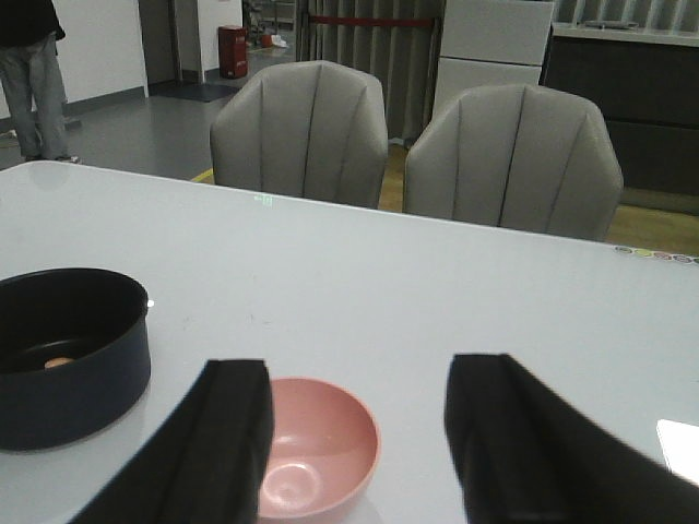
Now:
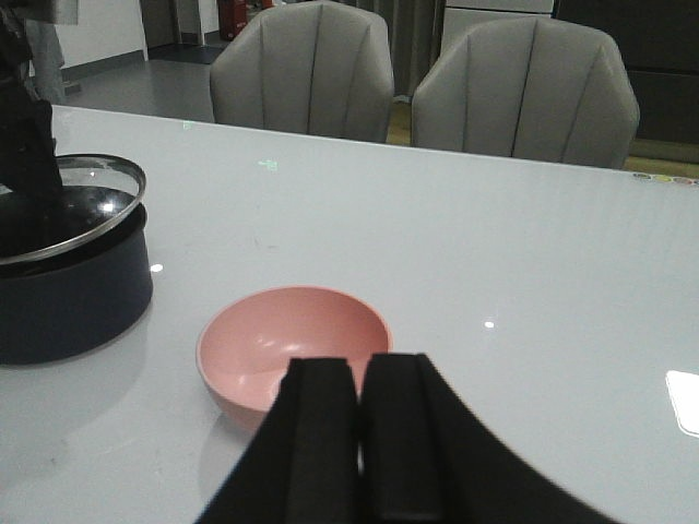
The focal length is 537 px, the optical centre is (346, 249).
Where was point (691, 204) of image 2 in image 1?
[670, 282]
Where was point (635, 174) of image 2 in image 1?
[617, 247]
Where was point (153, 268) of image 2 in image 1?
[152, 347]
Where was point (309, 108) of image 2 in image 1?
[305, 166]
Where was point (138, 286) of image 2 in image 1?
[137, 370]
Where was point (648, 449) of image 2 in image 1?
out of view
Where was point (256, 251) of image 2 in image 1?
[251, 327]
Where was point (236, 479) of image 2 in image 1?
on the gripper
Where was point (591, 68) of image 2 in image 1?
[576, 136]
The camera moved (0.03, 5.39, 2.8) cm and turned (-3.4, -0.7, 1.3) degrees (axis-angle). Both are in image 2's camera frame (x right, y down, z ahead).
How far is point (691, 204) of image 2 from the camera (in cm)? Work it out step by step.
In image 1: (670, 282)
Lens distortion: small
Without the rotation = (670, 282) rotated by (3.4, 0.7, -1.3) degrees = (679, 243)
Disparity in y = 243 - 204 = 39 px
Pixels from centre = 243 - 249 = -6 px
Depth = (focal length * move down - pixels from centre * move ahead) / disparity = (537 * 5.39 - (-6) * 2.8) / 39 = (2894.43 - (-16.8)) / 39 = 2911.23 / 39 = 74.6 cm
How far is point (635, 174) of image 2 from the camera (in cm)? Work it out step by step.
In image 1: (617, 247)
Lens distortion: small
Without the rotation = (617, 247) rotated by (3.4, 0.7, -1.3) degrees = (625, 209)
Disparity in y = 209 - 174 = 35 px
Pixels from centre = 209 - 249 = -40 px
Depth = (focal length * move down - pixels from centre * move ahead) / disparity = (537 * 5.39 - (-40) * 2.8) / 35 = (2894.43 - (-112)) / 35 = 3006.43 / 35 = 85.9 cm
